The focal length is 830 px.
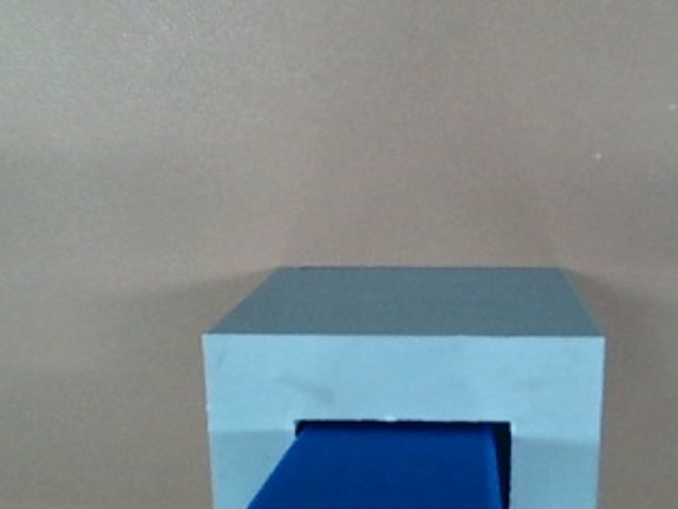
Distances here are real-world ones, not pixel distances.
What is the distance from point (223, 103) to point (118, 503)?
140 millimetres

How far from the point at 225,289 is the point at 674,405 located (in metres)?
0.15

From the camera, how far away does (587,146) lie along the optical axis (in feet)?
0.81

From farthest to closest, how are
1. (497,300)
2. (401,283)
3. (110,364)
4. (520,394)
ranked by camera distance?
(110,364), (401,283), (497,300), (520,394)

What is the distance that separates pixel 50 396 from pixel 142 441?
0.110 feet

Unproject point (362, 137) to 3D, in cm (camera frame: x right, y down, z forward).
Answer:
(0.8, -3.5, 25.4)

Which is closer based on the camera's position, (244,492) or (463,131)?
(244,492)

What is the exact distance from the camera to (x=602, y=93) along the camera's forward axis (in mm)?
242

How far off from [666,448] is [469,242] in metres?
0.10

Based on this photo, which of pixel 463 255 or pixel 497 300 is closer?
pixel 497 300

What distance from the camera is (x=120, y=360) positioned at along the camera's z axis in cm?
27.8

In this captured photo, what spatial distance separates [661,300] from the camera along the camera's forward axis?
25.0 cm

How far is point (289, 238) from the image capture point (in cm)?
26.3

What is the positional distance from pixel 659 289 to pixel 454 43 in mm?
99

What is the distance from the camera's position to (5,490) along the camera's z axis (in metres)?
0.29

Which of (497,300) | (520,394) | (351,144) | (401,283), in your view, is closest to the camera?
(520,394)

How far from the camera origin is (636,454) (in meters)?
0.26

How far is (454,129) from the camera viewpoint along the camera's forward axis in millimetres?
250

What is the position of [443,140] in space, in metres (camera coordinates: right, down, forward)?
(0.032, -0.035, 0.251)

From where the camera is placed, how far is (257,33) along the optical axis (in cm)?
25.3

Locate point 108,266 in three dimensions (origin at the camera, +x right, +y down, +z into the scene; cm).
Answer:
(-7.3, 0.4, 27.3)

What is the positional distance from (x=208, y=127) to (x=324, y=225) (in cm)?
4.6

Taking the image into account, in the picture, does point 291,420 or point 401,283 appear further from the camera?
point 401,283
